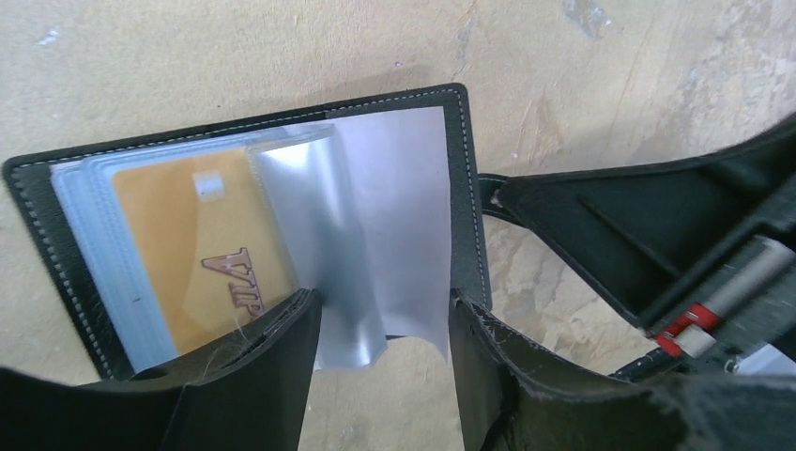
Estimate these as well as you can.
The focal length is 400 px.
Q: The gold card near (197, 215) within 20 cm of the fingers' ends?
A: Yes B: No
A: A: Yes
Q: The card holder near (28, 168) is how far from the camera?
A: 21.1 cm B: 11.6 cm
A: B: 11.6 cm
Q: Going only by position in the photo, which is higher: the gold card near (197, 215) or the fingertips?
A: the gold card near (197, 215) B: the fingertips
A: A: the gold card near (197, 215)
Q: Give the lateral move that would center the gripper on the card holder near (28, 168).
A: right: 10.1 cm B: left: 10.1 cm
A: B: left: 10.1 cm
